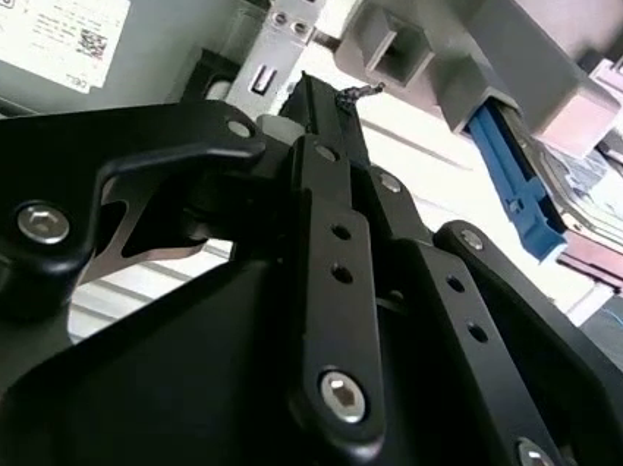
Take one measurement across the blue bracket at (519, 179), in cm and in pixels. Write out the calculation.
Physical size ≈ 1.9 cm
Opposite edges: (497, 190), (533, 174)
Apparent size = √((533 - 497)² + (190 - 174)²) = 39 px
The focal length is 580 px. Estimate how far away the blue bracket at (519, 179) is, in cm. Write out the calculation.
Depth = focal length · physical size / apparent size = 580 · 1.9 / 39 = 28.3 cm
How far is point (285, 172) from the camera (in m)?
0.117
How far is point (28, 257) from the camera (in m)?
0.068
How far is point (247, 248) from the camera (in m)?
0.112
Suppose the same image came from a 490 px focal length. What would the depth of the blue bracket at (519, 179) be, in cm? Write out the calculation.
Depth = focal length · physical size / apparent size = 490 · 1.9 / 39 = 23.9 cm
